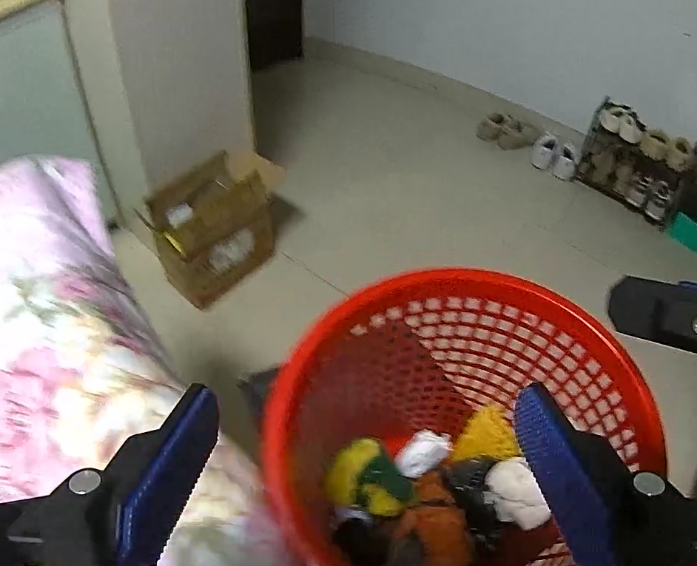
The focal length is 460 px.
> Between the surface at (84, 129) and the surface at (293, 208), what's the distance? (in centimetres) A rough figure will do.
65 centimetres
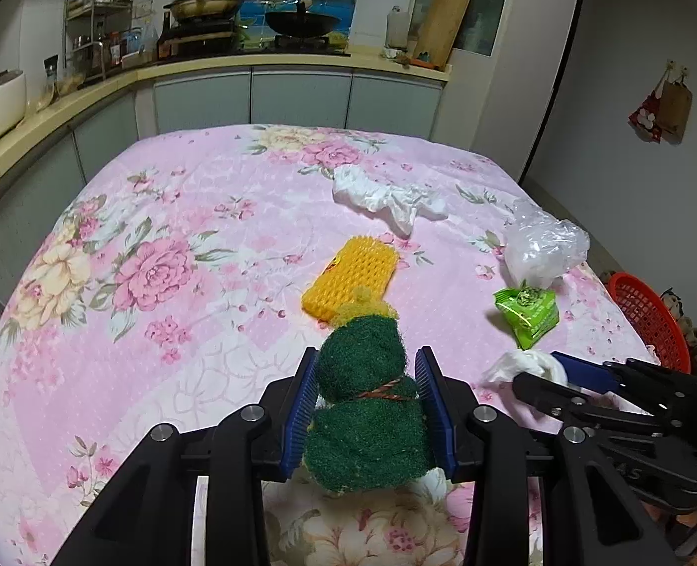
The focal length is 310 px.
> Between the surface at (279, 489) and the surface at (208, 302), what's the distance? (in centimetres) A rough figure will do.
13 centimetres
